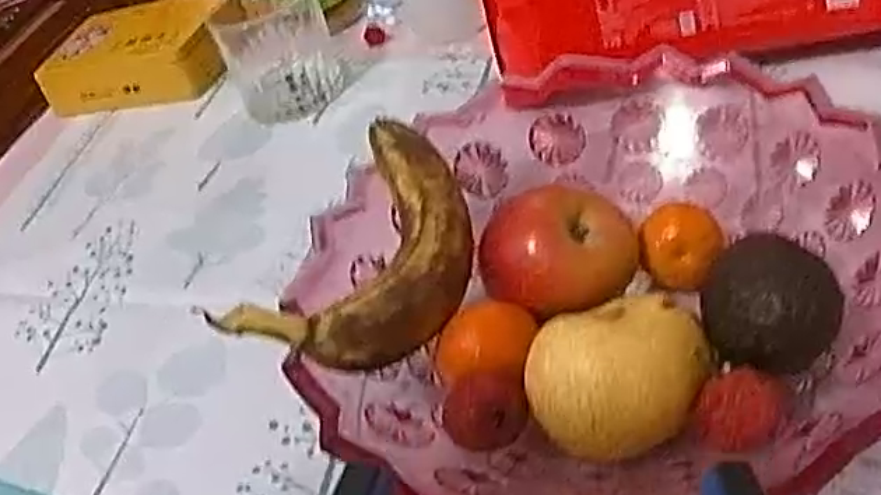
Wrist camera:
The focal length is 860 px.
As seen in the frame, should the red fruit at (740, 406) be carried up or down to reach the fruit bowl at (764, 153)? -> up
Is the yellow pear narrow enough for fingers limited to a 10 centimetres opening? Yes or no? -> yes
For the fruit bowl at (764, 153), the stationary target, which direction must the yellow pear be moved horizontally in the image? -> right
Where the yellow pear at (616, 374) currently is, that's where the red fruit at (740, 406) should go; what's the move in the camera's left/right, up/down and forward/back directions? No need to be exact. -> left: 5 centimetres, then up: 1 centimetre, then forward: 0 centimetres
